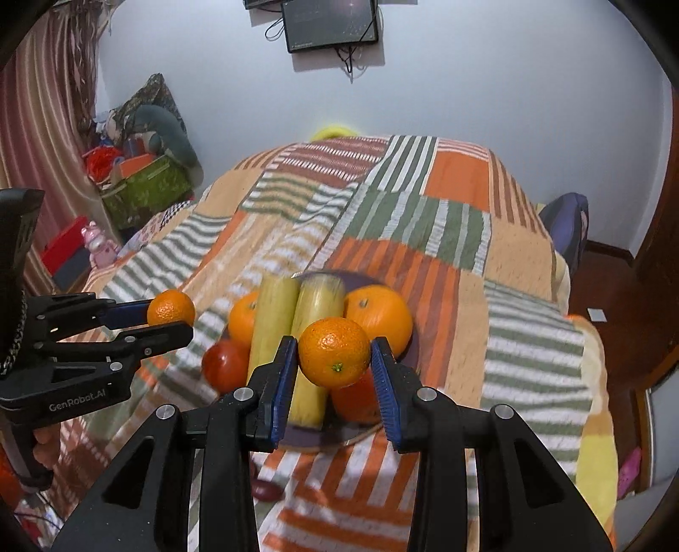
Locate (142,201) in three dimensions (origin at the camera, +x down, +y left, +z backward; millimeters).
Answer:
(-371, 885, -955)

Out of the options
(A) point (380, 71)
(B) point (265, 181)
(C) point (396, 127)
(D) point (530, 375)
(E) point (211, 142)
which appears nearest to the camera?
(D) point (530, 375)

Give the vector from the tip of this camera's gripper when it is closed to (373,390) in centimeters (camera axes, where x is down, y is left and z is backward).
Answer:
(2.5, -2.2, -0.9)

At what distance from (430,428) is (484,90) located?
3.681 ft

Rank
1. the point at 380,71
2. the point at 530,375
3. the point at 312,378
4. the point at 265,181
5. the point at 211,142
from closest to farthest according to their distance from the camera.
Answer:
the point at 312,378, the point at 530,375, the point at 265,181, the point at 380,71, the point at 211,142

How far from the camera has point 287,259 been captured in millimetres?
284

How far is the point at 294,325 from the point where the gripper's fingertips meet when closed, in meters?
0.042

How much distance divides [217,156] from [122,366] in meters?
1.347

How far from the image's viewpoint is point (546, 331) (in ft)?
0.572

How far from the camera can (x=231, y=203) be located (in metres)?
0.390

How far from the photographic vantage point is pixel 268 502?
120 millimetres

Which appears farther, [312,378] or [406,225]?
[406,225]

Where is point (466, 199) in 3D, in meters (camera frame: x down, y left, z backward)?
(-0.115, -0.189, -0.323)

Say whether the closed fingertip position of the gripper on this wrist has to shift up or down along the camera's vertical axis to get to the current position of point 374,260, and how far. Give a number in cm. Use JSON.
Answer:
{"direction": "up", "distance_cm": 5.9}

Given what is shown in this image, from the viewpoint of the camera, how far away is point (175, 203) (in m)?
1.171

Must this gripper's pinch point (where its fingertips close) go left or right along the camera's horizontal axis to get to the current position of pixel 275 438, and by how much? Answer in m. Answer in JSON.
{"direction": "left", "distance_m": 0.017}

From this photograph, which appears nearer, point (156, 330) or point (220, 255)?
point (156, 330)

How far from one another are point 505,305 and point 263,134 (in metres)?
1.167

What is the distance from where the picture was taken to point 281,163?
0.410 m

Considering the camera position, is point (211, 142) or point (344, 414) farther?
point (211, 142)

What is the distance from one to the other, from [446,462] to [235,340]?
0.174m

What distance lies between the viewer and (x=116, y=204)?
3.176ft

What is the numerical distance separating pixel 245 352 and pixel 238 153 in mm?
1220

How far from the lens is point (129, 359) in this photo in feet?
0.314

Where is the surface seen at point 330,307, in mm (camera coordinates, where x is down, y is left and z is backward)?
(16, 1, -161)

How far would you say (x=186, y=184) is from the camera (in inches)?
47.99

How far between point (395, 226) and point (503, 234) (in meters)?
0.145
